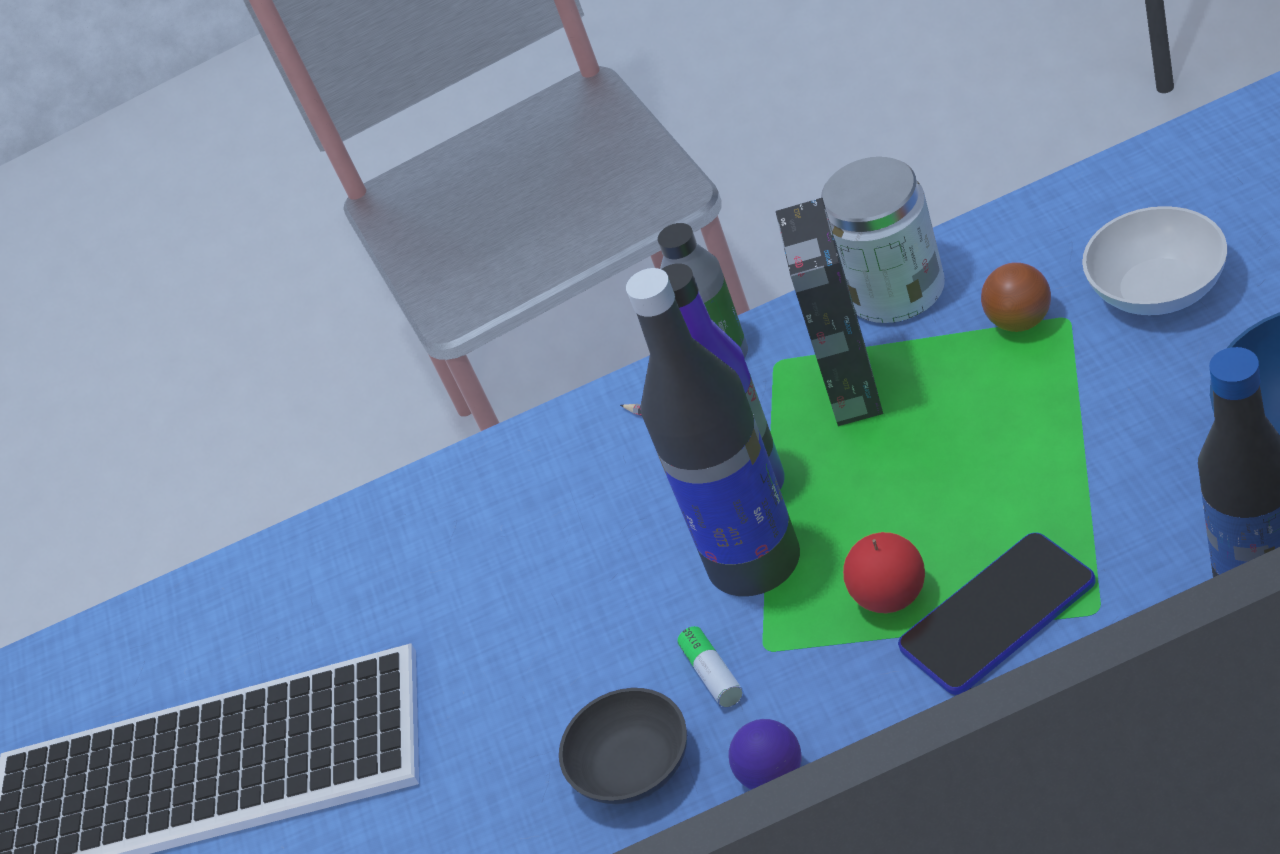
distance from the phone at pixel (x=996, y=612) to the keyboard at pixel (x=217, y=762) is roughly 0.61 m
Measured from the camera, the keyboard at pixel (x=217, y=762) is 1.58 m away.
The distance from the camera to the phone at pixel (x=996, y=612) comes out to 1.47 m.
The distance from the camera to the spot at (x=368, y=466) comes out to 3.18 m.
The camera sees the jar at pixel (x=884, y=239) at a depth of 1.65 m.
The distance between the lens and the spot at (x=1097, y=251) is 1.67 m.
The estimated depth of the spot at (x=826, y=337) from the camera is 1.59 m.
